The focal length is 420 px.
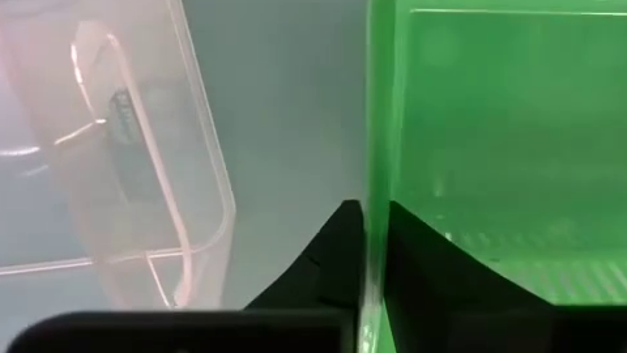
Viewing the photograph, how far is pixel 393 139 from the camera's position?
13.3 centimetres

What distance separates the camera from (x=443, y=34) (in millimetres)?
118

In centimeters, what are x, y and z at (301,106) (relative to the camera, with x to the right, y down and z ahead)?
(-0.4, -2.2, 13.4)

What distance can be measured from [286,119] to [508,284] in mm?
88

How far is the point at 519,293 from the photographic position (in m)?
0.063

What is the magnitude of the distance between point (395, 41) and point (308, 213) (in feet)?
0.216

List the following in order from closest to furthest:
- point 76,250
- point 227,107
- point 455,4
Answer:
point 455,4
point 227,107
point 76,250

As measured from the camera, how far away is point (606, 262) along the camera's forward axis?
0.474ft

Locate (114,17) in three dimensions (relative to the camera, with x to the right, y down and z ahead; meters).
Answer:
(-0.057, -0.046, 0.123)

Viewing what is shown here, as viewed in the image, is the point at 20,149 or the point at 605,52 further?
the point at 20,149

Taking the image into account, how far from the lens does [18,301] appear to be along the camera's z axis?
17.3 cm

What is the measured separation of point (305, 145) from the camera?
140 mm

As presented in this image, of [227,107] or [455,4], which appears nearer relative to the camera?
[455,4]

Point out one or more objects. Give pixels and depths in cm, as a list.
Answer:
- green basket (564,115): 12.6 cm

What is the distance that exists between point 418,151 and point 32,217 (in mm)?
136

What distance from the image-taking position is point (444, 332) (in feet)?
0.205

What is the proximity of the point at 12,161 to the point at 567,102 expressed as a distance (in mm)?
180

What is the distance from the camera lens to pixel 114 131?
13.9cm
